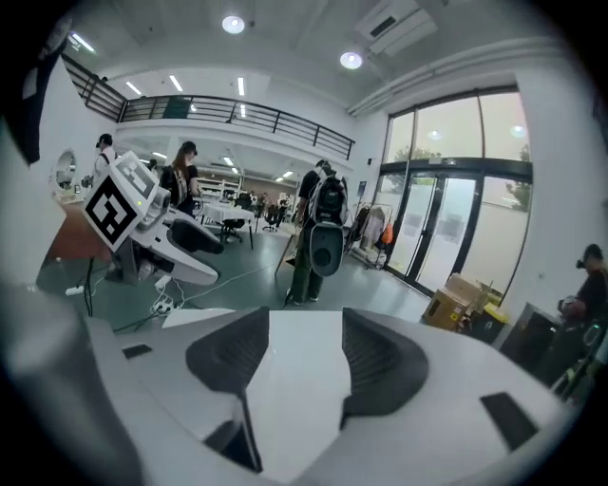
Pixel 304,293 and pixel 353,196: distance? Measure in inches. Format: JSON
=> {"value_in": 142.6}
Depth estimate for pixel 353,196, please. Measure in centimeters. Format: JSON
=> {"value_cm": 421.1}
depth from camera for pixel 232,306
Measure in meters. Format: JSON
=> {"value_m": 1.350}
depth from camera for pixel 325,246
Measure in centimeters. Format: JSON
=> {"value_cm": 130.1}
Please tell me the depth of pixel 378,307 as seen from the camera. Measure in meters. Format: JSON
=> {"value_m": 1.829}
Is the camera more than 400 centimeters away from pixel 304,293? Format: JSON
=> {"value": false}
